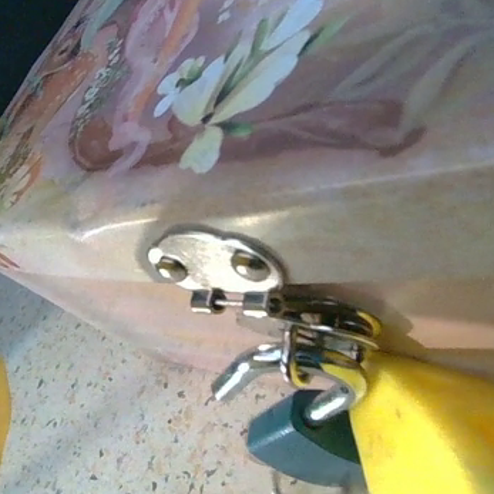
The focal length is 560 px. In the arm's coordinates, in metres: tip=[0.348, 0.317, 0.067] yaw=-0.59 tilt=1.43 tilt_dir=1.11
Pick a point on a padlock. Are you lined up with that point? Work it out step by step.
Padlock: at (303, 437)
Where the gripper would land if it went straight down: (355, 490)
Gap right in the image ~ 0.009 m (as if seen from straight overhead; perspective puts the point's pixel left of the landing spot)
Gap up in the image ~ -0.005 m (as if seen from straight overhead; perspective puts the point's pixel above the landing spot)
Image right, in the arm's axes = (cos(yaw), sin(yaw)) = (cos(-0.59), sin(-0.59)) = (0.831, -0.556)
Image up, in the arm's axes = (-sin(yaw), cos(yaw)) = (0.556, 0.831)
Move = gap right * image right + gap up * image up = 0.009 * (0.831, -0.556) + (-0.005) * (0.556, 0.831) = (0.005, -0.009) m
Target = tip + move = (0.348, 0.317) + (0.005, -0.009) = (0.353, 0.308) m
Distance to move = sqrt(0.005**2 + (-0.009)**2) = 0.010 m
Lined up (within 0.02 m)? 0.010 < 0.02, so yes
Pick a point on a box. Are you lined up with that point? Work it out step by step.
Box: at (396, 41)
Where the gripper would land if it went straight down: (355, 490)
Gap right in the image ~ 0.058 m
Gap up in the image ~ -0.002 m
Image right, in the arm's axes = (cos(yaw), sin(yaw)) = (cos(-0.59), sin(-0.59)) = (0.831, -0.556)
Image up, in the arm's axes = (-sin(yaw), cos(yaw)) = (0.556, 0.831)
Move = gap right * image right + gap up * image up = 0.058 * (0.831, -0.556) + (-0.002) * (0.556, 0.831) = (0.047, -0.034) m
Target = tip + move = (0.348, 0.317) + (0.047, -0.034) = (0.395, 0.283) m
Distance to move = sqrt(0.047**2 + (-0.034)**2) = 0.058 m
Lined up (within 0.02 m)? 0.058 >= 0.02, so no
